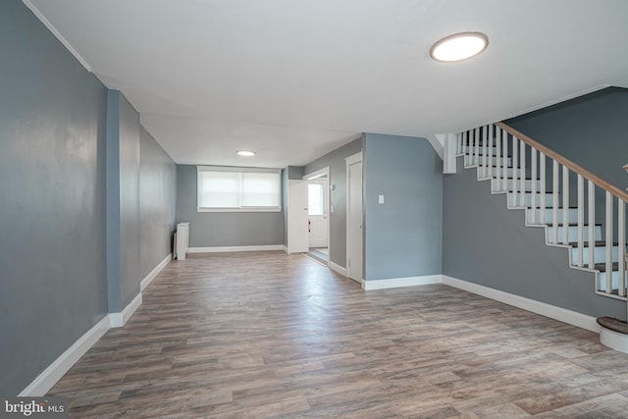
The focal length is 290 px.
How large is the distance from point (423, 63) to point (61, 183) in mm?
2765

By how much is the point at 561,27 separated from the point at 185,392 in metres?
3.28

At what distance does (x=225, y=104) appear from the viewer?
3.10m

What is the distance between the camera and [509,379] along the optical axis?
79.6 inches

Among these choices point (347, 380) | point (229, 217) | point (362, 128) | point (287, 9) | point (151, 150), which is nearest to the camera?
point (287, 9)

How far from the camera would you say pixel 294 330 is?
2861 millimetres

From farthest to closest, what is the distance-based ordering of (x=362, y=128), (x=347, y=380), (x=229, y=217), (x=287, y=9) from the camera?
(x=229, y=217) → (x=362, y=128) → (x=347, y=380) → (x=287, y=9)

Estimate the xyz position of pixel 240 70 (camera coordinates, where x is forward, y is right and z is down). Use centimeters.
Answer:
(237, -59, -113)

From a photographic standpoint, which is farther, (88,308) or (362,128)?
(362,128)

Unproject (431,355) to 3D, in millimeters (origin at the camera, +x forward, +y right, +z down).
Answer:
(2354, 943, 1176)

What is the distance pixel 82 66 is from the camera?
2314mm

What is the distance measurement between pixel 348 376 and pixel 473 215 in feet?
10.2

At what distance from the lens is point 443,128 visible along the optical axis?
13.3 ft

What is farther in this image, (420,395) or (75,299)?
(75,299)

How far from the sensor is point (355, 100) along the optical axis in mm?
3021

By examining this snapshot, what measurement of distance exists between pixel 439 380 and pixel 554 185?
2.60 meters

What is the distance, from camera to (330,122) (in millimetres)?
3736

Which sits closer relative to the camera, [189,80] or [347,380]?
[347,380]

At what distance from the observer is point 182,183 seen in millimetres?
7688

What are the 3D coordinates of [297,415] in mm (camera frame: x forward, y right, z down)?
(1662, -92, 1170)

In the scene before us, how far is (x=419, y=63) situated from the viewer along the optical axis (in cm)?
225

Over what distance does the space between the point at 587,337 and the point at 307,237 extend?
596cm

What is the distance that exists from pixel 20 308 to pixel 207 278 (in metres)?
3.49
